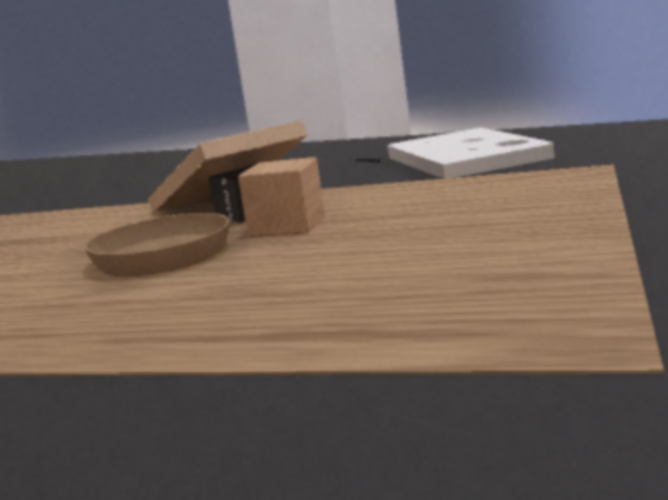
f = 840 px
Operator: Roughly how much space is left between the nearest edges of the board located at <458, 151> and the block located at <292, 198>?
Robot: about 11.6 cm
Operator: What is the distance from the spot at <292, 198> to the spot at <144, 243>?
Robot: about 10.6 cm
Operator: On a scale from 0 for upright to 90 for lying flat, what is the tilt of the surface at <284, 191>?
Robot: about 0°
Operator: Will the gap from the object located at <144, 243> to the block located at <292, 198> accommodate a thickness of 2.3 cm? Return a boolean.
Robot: false
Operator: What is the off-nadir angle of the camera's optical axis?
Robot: about 74°
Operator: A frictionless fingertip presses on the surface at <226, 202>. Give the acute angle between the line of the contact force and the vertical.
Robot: about 90°
